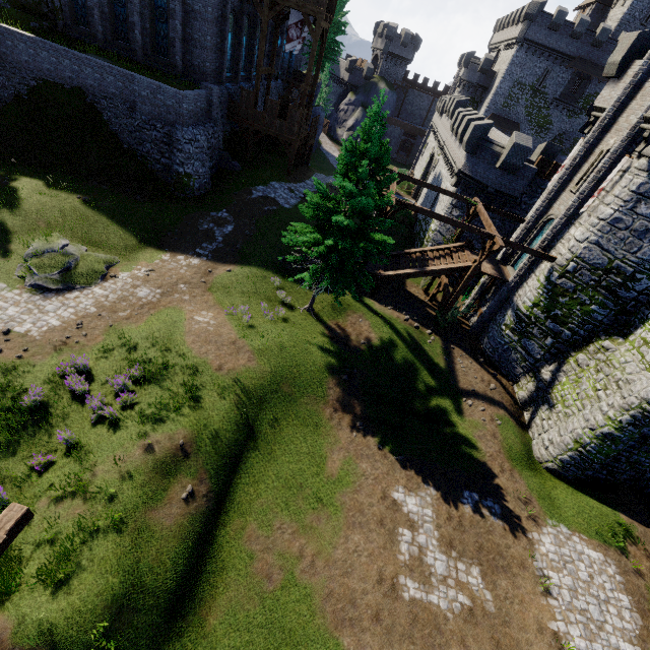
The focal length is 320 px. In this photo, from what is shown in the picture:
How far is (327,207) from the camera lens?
47.9 ft

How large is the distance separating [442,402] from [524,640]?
367 inches

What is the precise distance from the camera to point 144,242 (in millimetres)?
20797

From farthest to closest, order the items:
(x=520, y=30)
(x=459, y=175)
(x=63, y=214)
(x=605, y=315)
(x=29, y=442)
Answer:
(x=520, y=30) > (x=459, y=175) > (x=63, y=214) > (x=605, y=315) > (x=29, y=442)

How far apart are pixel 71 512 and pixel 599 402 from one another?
68.9 ft

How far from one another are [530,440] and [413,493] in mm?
8422

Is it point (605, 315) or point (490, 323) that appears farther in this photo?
point (490, 323)

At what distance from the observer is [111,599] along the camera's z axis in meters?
7.96

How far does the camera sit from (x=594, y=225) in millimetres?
15953

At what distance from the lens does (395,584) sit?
430 inches

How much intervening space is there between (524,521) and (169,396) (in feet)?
50.6

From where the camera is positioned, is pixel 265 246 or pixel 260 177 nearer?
pixel 265 246

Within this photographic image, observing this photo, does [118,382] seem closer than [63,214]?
Yes

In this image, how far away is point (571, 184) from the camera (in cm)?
1866

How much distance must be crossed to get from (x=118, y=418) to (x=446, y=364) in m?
16.7

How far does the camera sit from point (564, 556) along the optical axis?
12727 millimetres

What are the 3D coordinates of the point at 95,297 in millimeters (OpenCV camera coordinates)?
(-11914, -1453, 16906)

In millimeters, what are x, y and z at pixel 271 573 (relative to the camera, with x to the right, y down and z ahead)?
(-1725, 8035, 10516)

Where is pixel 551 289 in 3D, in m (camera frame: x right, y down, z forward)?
(12.46, -1.92, 17.84)

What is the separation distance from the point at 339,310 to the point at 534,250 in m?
11.2

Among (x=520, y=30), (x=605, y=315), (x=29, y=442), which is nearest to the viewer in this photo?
(x=29, y=442)

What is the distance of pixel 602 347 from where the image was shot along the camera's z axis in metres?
16.4

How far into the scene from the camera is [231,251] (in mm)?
21547
